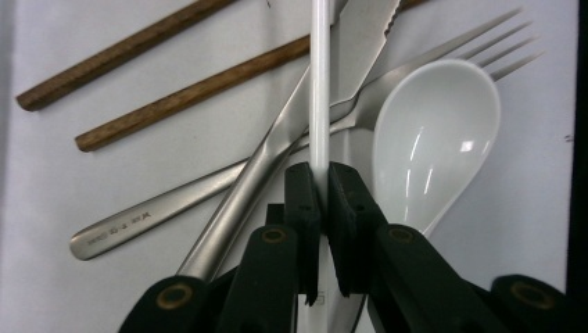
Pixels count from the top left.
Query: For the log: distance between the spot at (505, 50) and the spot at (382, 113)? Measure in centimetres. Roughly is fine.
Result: 6 cm
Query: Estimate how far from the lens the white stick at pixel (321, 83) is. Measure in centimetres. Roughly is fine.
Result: 9 cm
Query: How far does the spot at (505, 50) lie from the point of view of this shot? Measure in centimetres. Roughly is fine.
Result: 12 cm
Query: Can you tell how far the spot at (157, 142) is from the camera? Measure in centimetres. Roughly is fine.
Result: 13 cm
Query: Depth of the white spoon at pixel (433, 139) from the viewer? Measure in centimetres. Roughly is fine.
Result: 11 cm
